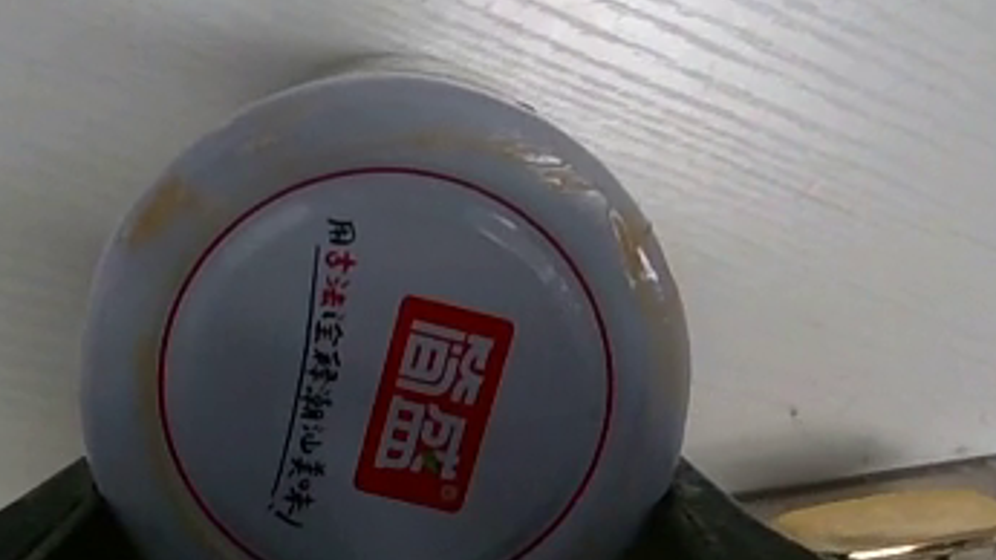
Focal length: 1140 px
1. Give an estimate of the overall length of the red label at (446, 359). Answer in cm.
It comes to about 2.1 cm.
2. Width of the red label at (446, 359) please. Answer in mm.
Close to 11 mm.
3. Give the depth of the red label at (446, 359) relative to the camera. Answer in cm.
The camera is 11.5 cm from the red label at (446, 359).
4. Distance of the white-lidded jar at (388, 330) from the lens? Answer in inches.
Looks like 4.5 in.
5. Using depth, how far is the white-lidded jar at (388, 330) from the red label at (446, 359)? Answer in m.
Roughly 0.007 m.
